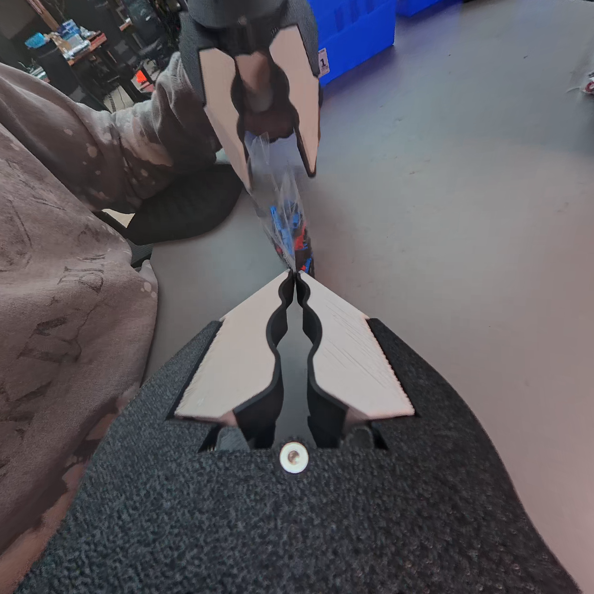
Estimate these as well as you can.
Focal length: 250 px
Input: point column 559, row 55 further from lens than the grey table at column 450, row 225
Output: yes
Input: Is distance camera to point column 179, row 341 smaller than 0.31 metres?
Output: yes
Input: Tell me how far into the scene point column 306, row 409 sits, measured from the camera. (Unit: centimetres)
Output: It's 16.2 centimetres away.
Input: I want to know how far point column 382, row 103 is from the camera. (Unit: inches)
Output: Looks like 12.6 inches.
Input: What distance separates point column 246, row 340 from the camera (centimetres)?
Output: The camera is 8.6 centimetres from point column 246, row 340.
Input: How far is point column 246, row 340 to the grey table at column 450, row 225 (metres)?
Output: Just about 0.189 metres.
